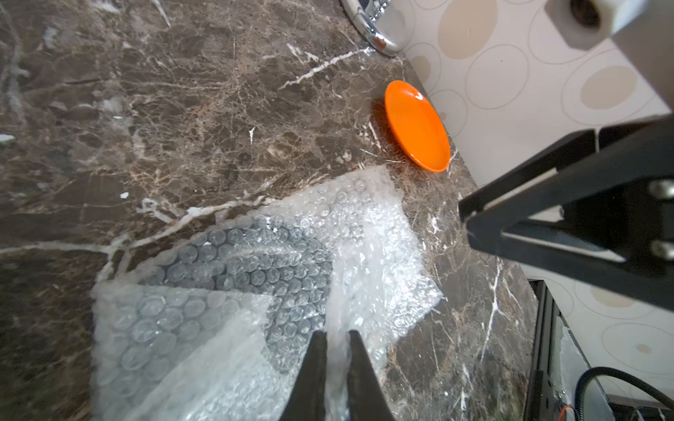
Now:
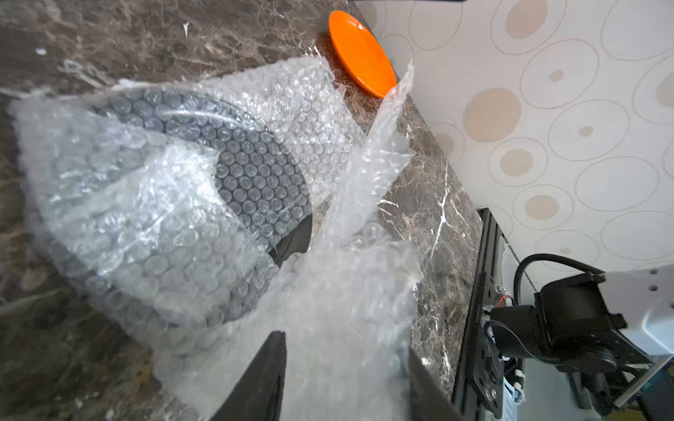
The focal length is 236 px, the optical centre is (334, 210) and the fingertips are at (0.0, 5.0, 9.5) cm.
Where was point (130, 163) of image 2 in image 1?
[188, 337]
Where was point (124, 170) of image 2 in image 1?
[183, 347]
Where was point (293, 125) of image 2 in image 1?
[348, 242]
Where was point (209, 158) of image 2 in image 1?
[261, 309]
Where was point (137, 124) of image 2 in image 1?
[200, 282]
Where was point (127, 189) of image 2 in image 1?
[183, 377]
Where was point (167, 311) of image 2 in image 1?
out of view
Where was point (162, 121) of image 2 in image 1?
[222, 267]
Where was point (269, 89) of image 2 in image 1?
[327, 209]
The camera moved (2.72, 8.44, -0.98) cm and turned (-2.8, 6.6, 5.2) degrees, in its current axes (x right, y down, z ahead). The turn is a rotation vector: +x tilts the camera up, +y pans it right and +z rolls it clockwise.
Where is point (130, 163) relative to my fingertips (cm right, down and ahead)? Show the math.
Match in image 1: (188, 337)
Lens distortion: small
Corrected for the turn = (188, 337) rotated by (2.8, -6.6, -5.2) degrees = (165, 346)
Shift in y = 346 - 163 = 183 px
Pixels from centre = 346 - 210 = 136 px
Depth = (focal length · move down - pixels from centre · move ahead) / shift = (236 · 8.44 - 136 · (-0.98)) / 183 = (1991.84 - (-133.28)) / 183 = 2125.12 / 183 = 11.6 cm
Right of the camera ≈ -10.0 cm
Down from the camera ≈ -2.1 cm
Offset = (right, down, depth) - fingertips = (-10.0, -2.1, 11.6) - (0.0, 5.0, 9.5) = (-10.0, -7.1, 2.1) cm
Between the fingers? no
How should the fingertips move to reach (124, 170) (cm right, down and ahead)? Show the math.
Match in image 1: (183, 347)
Lens distortion: small
Corrected for the turn = (183, 347) rotated by (2.8, -6.6, -5.2) degrees = (161, 357)
Shift in y = 357 - 170 = 187 px
Pixels from centre = 357 - 210 = 147 px
Depth = (focal length · move down - pixels from centre · move ahead) / shift = (236 · 8.44 - 147 · (-0.98)) / 187 = (1991.84 - (-144.06)) / 187 = 2135.9 / 187 = 11.4 cm
Right of the camera = (x - centre x) · depth / focal length = (124 - 334) · 11.4 / 236 = -10.1 cm
Down from the camera = (y - centre y) · depth / focal length = (170 - 210) · 11.4 / 236 = -1.9 cm
Offset = (right, down, depth) - fingertips = (-10.1, -1.9, 11.4) - (0.0, 5.0, 9.5) = (-10.1, -6.9, 1.9) cm
Between the fingers? no
